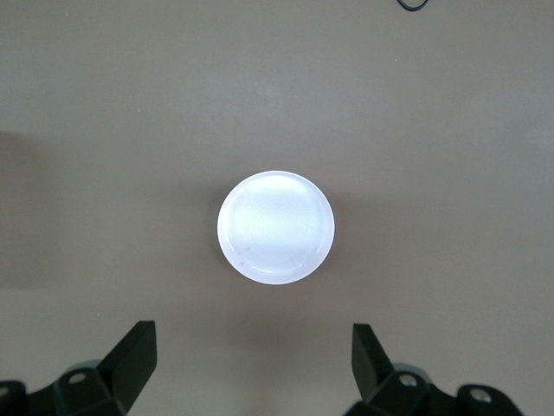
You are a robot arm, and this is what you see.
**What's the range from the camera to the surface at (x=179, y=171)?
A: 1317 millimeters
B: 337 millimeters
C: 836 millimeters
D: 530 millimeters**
D: 530 millimeters

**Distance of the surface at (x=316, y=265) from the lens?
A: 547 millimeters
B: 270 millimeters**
A: 547 millimeters

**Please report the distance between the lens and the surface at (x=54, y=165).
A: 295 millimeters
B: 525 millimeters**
B: 525 millimeters

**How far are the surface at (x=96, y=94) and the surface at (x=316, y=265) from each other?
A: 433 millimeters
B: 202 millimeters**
A: 433 millimeters

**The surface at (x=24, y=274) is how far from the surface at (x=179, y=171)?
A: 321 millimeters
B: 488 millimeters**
A: 321 millimeters

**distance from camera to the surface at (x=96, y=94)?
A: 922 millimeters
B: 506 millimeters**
B: 506 millimeters

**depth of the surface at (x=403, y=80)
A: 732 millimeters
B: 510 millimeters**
B: 510 millimeters

